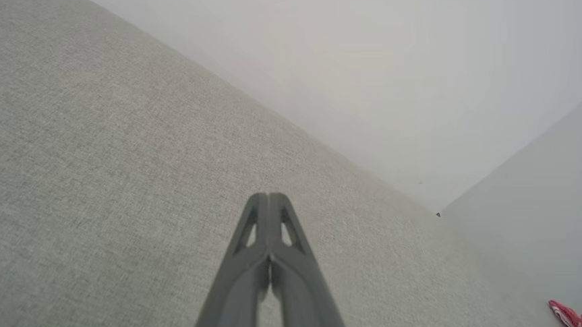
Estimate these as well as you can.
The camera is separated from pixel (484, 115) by 58.1 centimetres.
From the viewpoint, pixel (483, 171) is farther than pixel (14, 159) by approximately 49.8 centimetres.
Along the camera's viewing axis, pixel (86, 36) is 26.4 centimetres out.
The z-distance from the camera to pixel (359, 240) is 27.4 centimetres.
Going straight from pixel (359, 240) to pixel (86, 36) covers 28.6 centimetres.
